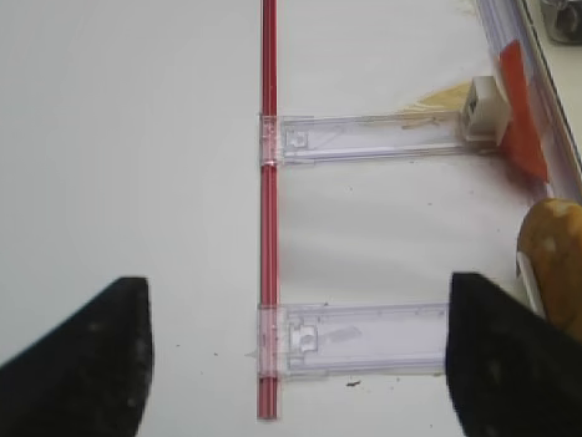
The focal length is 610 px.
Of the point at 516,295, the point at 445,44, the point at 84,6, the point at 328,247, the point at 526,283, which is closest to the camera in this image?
the point at 526,283

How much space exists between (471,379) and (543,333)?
0.020 m

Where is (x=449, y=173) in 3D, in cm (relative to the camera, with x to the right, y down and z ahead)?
(10.0, -2.8, 38.4)

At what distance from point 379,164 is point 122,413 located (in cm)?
30.5

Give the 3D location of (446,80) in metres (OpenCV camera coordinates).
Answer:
(0.109, -0.097, 0.423)

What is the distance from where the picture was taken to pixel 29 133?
1.388 ft

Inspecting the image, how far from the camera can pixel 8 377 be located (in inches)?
3.25

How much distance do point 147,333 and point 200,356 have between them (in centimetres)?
22.5

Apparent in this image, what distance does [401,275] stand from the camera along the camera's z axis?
0.352 metres

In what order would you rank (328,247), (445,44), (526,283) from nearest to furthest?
(526,283) < (328,247) < (445,44)

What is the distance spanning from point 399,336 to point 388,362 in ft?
0.052

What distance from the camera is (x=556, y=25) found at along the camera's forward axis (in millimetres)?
417

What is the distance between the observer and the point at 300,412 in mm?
319

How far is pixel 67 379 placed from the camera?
0.083 metres

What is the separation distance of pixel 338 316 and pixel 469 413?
233 mm

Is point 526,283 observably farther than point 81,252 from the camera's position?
No

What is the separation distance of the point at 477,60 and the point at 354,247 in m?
0.175

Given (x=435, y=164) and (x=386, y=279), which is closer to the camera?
(x=386, y=279)

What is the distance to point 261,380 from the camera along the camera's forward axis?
329mm

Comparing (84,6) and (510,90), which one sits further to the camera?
(84,6)

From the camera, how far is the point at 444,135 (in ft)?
1.308

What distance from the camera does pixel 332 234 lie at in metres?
0.368

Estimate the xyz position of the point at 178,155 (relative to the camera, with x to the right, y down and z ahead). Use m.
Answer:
(-0.075, -0.042, 0.405)
